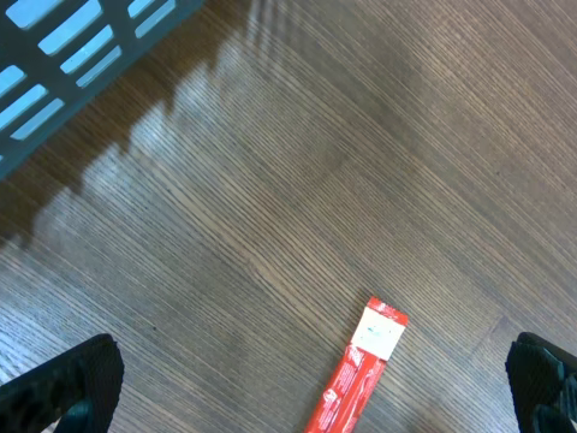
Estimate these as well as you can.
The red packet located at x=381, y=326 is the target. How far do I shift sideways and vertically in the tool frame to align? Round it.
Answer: right 4 centimetres and down 10 centimetres
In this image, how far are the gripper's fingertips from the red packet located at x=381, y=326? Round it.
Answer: approx. 17 centimetres
